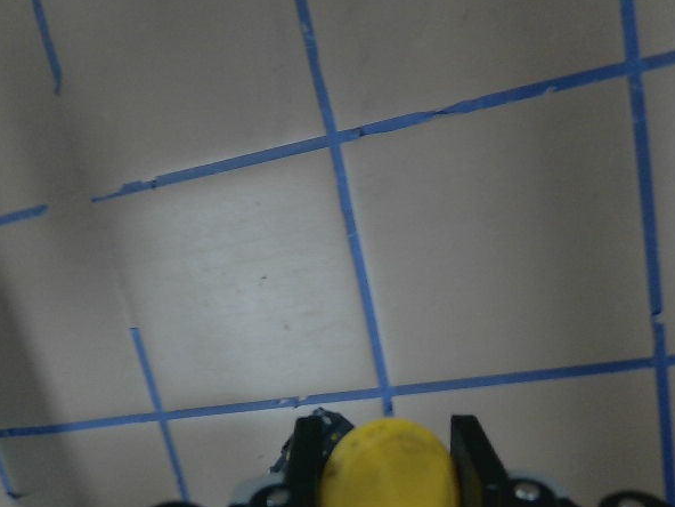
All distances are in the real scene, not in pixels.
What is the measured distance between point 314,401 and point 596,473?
27.0cm

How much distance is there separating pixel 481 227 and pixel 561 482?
253 mm

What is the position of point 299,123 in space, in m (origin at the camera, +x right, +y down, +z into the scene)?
(-0.033, -0.112, 0.461)

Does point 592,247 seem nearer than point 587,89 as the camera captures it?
No

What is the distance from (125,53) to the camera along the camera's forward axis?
0.480 metres

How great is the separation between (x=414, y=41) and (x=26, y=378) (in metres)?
0.543

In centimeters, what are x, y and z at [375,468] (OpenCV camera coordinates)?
(1.0, 5.5, 13.6)

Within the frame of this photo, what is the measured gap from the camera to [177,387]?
557 millimetres

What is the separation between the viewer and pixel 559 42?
401mm

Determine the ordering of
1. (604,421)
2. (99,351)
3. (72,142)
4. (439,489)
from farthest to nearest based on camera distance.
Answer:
(99,351), (72,142), (604,421), (439,489)

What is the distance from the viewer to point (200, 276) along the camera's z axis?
519mm

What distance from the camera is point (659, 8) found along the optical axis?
1.249 feet

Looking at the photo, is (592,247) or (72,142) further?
(72,142)

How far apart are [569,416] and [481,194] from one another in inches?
8.49

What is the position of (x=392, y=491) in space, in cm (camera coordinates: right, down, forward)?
(1.4, 6.1, 13.5)

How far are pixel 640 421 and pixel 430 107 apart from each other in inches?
12.90

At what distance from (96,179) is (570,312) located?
0.454m

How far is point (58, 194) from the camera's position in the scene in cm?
53.1

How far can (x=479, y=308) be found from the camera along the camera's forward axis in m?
0.465

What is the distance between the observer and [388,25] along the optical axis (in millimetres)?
425

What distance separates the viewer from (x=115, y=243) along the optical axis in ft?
1.741

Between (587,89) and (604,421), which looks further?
(604,421)

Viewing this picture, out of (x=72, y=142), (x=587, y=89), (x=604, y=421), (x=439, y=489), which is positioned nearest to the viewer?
(x=439, y=489)
